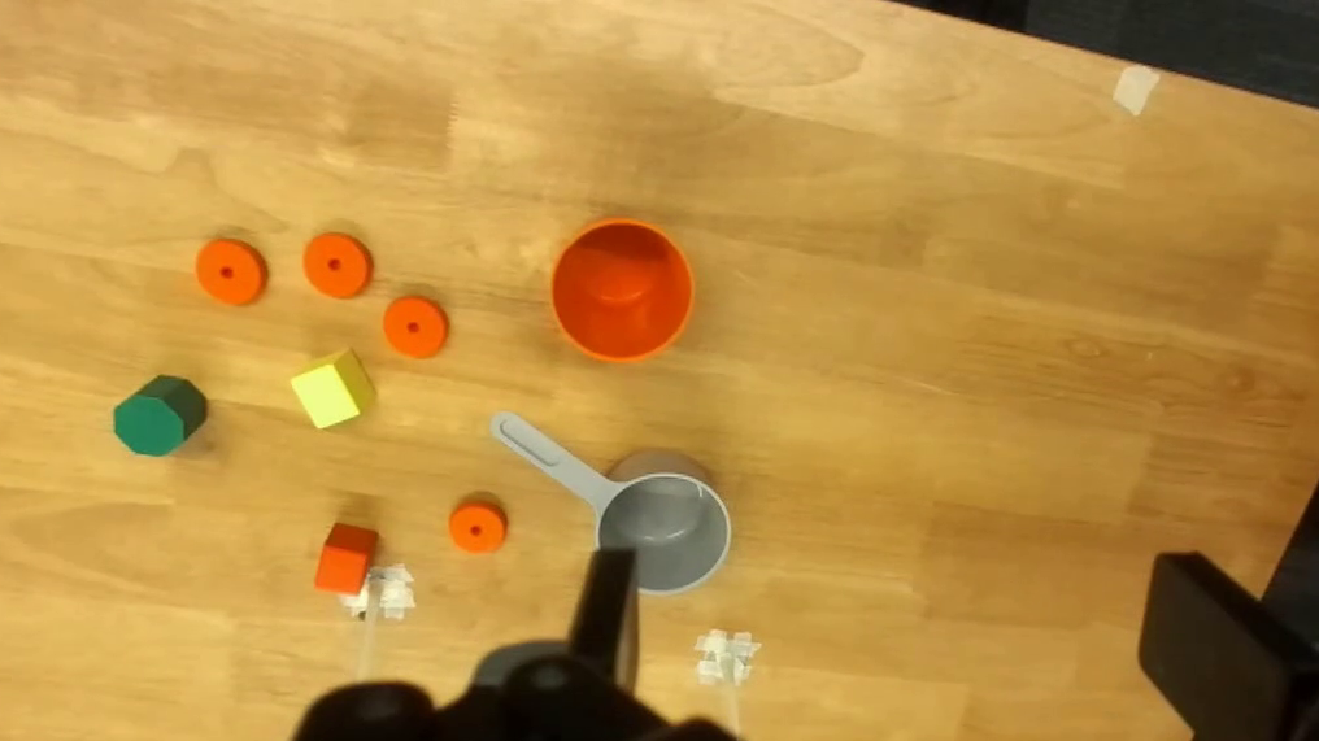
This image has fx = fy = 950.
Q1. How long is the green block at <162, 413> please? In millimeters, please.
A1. Around 51 millimeters

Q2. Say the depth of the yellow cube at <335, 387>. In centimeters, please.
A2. Around 56.2 centimeters

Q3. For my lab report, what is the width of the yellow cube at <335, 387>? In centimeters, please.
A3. Around 4.0 centimeters

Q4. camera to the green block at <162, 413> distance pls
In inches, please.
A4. Around 21.5 inches

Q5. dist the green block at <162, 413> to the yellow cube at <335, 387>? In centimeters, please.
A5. Around 9.5 centimeters

